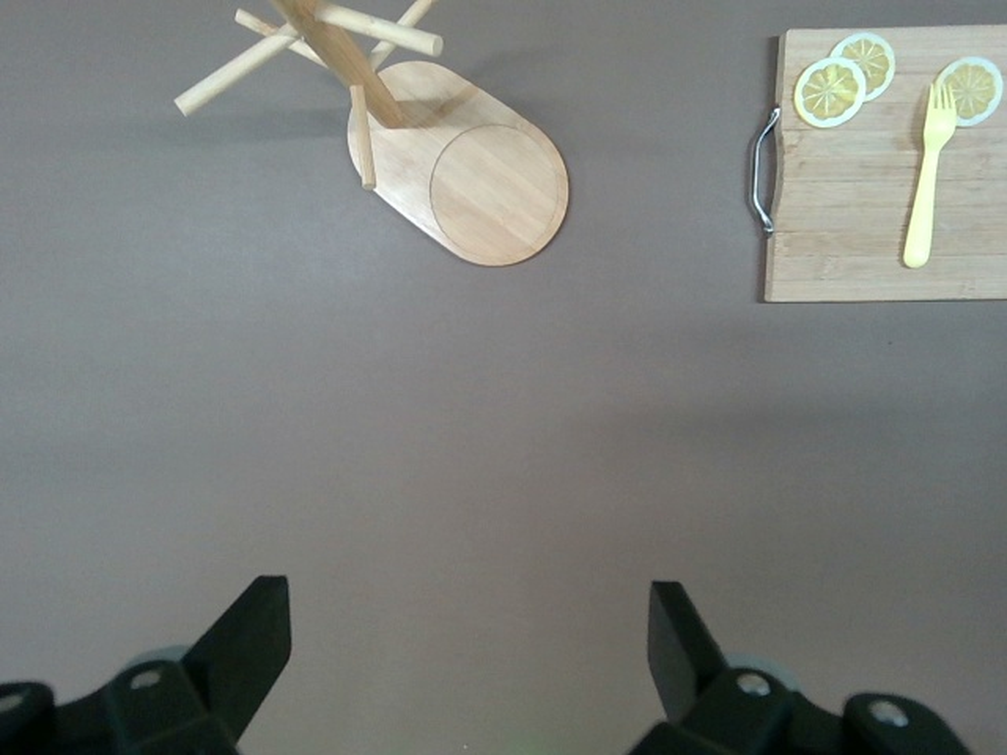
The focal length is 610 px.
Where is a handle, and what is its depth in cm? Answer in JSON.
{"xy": [921, 220], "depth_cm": 55.3}
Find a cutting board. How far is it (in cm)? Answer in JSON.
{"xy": [844, 189], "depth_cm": 55.6}
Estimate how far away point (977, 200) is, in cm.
55.6
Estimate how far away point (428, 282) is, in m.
0.591
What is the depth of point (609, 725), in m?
0.672
